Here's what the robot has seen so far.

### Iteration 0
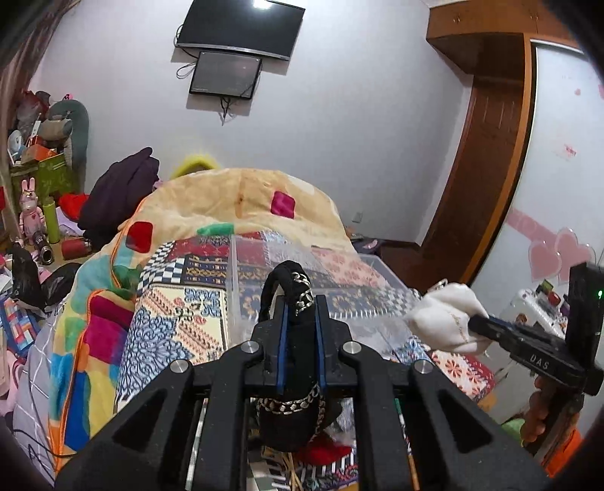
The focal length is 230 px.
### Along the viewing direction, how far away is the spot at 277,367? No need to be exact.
Approximately 70 mm

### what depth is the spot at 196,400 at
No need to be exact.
Approximately 59 mm

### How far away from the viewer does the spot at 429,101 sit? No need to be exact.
Approximately 1538 mm

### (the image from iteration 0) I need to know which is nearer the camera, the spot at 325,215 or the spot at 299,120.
The spot at 325,215

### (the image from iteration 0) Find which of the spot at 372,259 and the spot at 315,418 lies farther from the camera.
The spot at 372,259


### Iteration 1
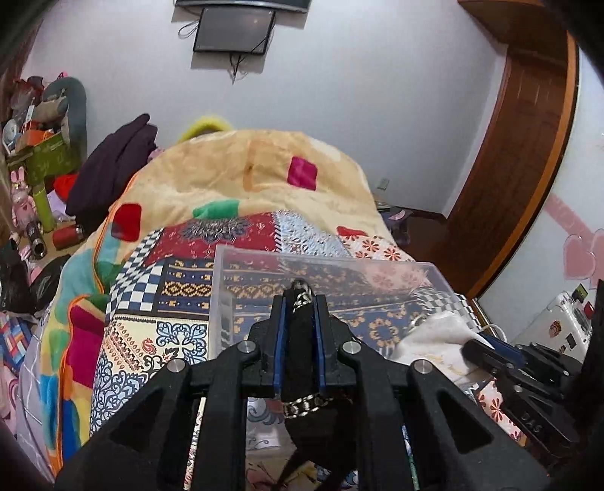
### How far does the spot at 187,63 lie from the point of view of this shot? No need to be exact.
Approximately 883 mm

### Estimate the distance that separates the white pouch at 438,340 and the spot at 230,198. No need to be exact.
Approximately 493 mm

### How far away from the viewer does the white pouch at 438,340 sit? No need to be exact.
Approximately 158 mm

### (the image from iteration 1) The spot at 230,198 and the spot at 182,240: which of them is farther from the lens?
The spot at 230,198

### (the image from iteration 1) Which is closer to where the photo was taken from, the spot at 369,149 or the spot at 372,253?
The spot at 372,253

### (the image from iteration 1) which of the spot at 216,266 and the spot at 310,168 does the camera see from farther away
The spot at 310,168

